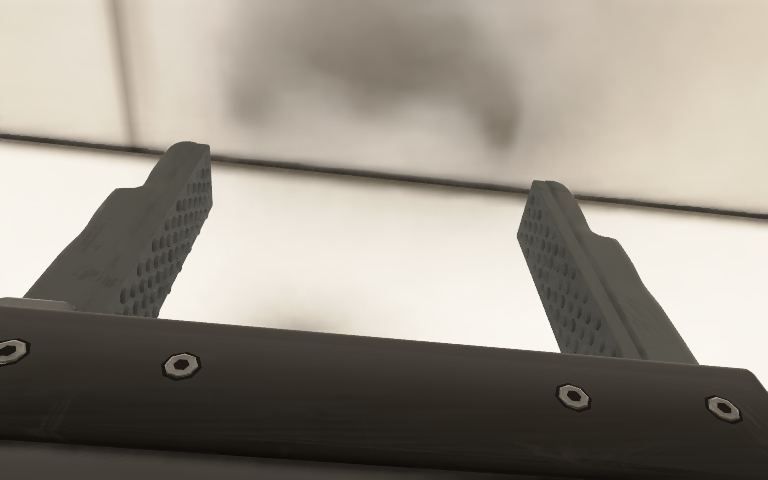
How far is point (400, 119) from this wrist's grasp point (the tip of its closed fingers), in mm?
35

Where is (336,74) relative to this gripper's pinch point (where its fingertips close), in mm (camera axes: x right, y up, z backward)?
(-11, 38, -13)

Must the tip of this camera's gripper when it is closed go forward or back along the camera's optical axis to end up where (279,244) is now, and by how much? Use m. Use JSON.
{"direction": "forward", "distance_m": 0.038}

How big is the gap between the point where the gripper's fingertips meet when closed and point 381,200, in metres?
0.029

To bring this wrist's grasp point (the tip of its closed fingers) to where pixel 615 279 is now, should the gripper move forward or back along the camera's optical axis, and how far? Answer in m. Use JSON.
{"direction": "back", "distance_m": 0.042}

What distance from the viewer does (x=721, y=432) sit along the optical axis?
0.071m

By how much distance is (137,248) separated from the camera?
11.1 centimetres

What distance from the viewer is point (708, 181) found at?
198mm

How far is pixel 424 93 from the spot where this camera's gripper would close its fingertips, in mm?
41

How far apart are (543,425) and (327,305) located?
15.4cm

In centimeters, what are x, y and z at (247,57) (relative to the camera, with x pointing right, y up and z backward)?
(-4.2, 5.7, -17.3)

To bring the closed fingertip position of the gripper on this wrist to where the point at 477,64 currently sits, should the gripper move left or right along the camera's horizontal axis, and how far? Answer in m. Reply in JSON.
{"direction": "right", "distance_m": 0.033}

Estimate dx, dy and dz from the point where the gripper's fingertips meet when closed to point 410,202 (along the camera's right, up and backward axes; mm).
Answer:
(13, -1, -29)

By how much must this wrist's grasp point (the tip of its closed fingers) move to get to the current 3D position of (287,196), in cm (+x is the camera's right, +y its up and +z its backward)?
(-2.9, 0.1, -2.8)

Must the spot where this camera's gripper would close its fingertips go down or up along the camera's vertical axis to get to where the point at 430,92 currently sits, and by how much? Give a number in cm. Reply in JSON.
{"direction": "up", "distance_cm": 3.4}

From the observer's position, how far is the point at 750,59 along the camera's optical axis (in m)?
0.175

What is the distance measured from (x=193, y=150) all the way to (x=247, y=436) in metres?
0.105

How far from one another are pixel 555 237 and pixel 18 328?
0.371 feet

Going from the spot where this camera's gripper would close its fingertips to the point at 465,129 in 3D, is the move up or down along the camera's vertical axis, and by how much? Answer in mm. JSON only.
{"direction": "up", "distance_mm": 23}

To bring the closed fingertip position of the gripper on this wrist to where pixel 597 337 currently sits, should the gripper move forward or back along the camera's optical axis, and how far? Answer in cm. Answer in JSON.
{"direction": "back", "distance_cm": 5.1}
